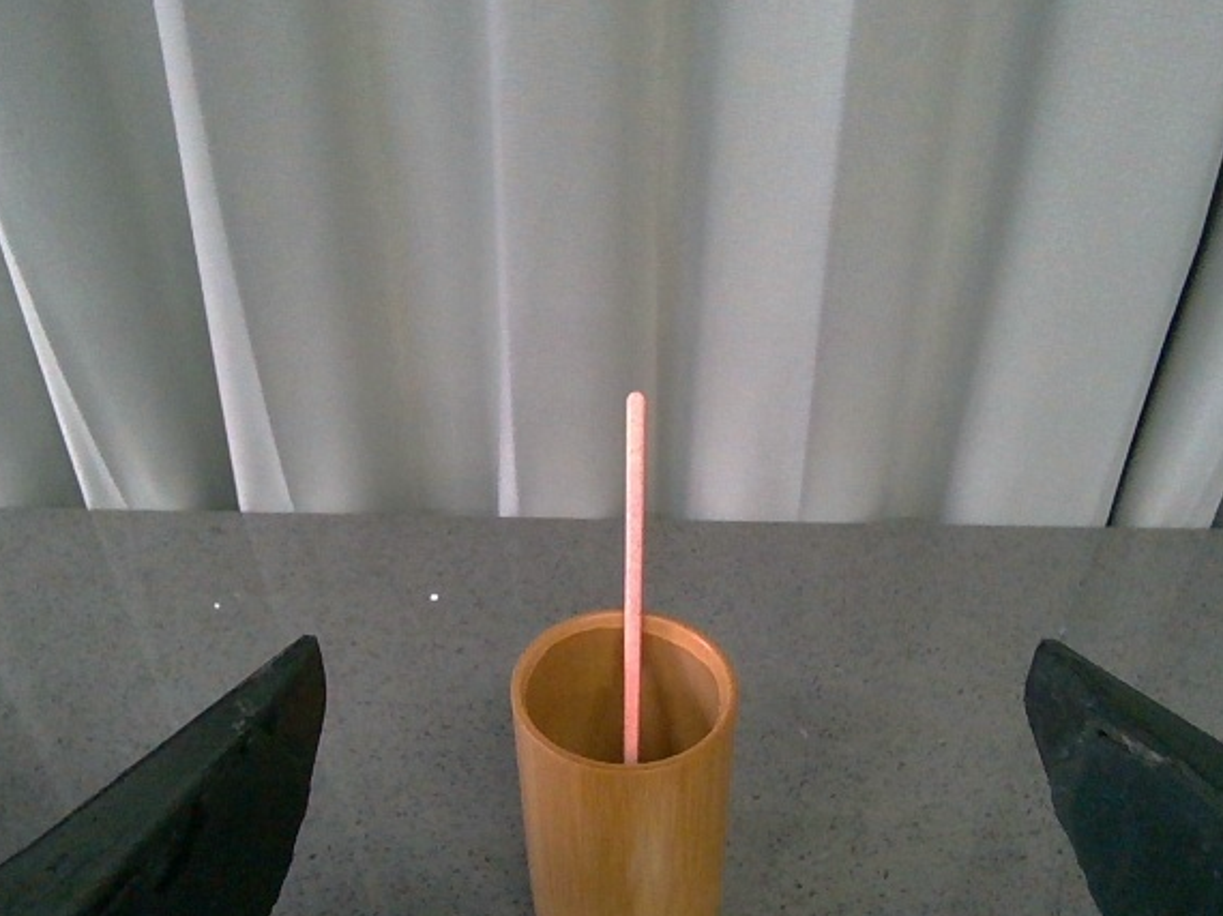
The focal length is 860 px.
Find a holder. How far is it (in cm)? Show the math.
Pixel: (619, 824)
Opposite edges: (522, 792), (726, 792)
Apparent size = 726 - 522 = 204 px
Physical size ≈ 7.4 cm
Distance from the camera = focal length * physical size / apparent size = 860 * 7.4 / 204 = 31.2 cm
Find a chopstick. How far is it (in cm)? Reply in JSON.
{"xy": [634, 567], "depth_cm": 34.0}
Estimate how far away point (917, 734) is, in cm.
46.2
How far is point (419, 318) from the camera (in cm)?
61.4
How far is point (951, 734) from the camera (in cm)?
46.2
